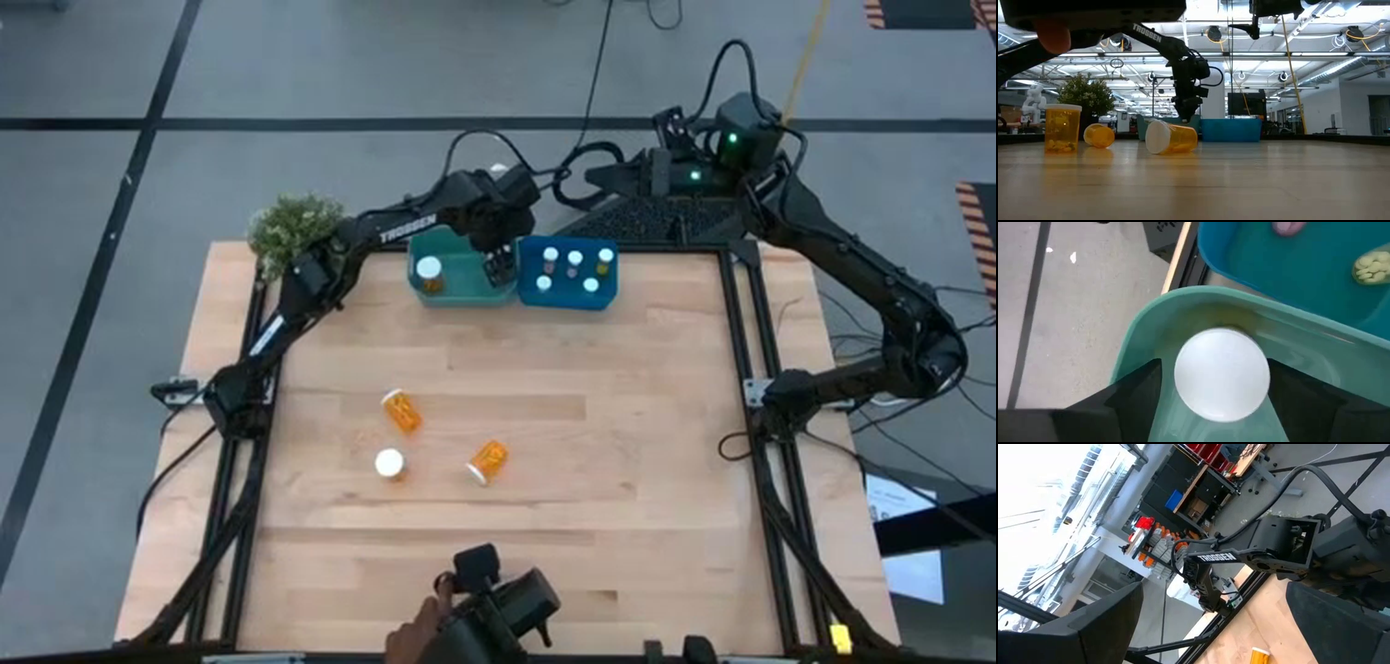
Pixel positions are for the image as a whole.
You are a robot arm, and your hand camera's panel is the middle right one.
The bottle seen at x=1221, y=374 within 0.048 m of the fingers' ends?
Yes.

